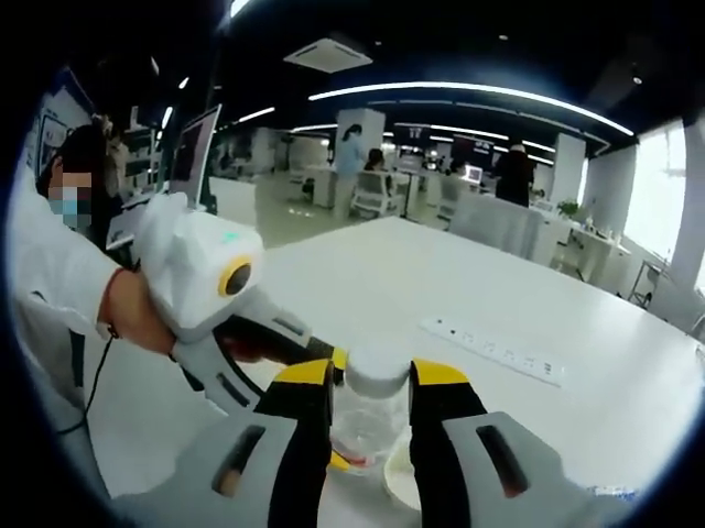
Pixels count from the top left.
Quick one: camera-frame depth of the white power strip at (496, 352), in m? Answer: Relative to the camera, the white power strip at (496, 352) sits at a depth of 0.32 meters.
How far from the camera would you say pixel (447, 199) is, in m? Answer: The distance between the lens and pixel (447, 199) is 2.72 meters.
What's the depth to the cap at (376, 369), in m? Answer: The camera sees the cap at (376, 369) at a depth of 0.10 meters.
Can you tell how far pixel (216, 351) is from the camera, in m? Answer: Relative to the camera, pixel (216, 351) sits at a depth of 0.11 meters.
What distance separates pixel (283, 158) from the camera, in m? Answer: The z-distance from the camera to pixel (283, 158) is 4.91 meters.
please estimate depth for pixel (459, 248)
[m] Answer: From the lens, pixel (459, 248) is about 0.78 meters away.
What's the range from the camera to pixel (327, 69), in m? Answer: The distance from the camera to pixel (327, 69) comes out to 2.74 meters.
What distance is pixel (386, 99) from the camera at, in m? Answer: The image puts pixel (386, 99) at a depth of 4.64 meters.
